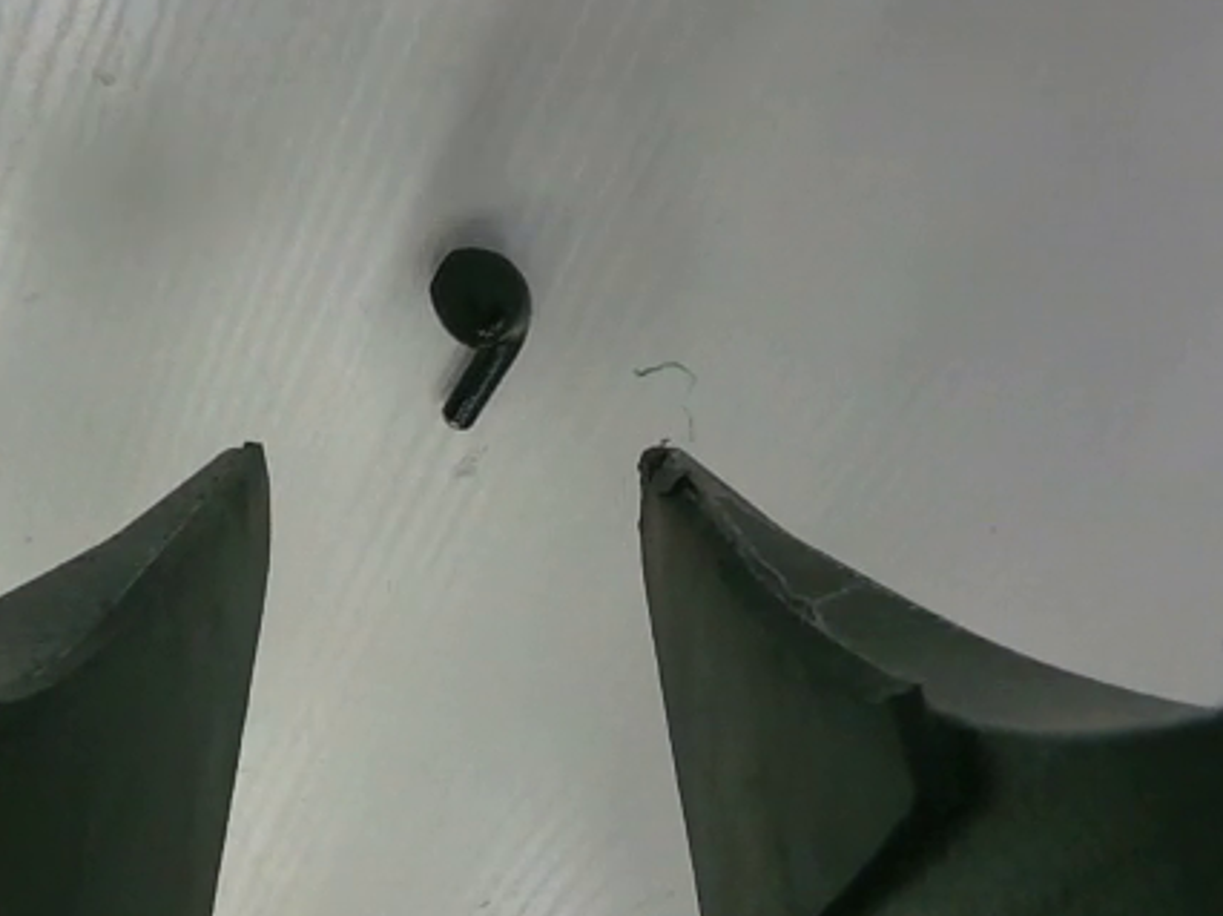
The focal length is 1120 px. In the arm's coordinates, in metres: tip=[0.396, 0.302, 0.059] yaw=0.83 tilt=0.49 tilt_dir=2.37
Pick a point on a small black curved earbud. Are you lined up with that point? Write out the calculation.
Small black curved earbud: at (478, 288)
Where the gripper would land: (450, 338)
Gap right in the image ~ 0.004 m
Gap up in the image ~ 0.012 m
Image right, in the arm's axes = (cos(yaw), sin(yaw)) = (cos(0.83), sin(0.83)) = (0.675, 0.738)
Image up, in the arm's axes = (-sin(yaw), cos(yaw)) = (-0.738, 0.675)
Move = gap right * image right + gap up * image up = 0.004 * (0.675, 0.738) + 0.012 * (-0.738, 0.675) = (-0.006, 0.011) m
New position = tip + move = (0.396, 0.302) + (-0.006, 0.011) = (0.390, 0.313) m
Distance to move = sqrt((-0.006)**2 + 0.011**2) = 0.013 m
Lined up (within 0.02 m)? 0.013 < 0.02, so yes
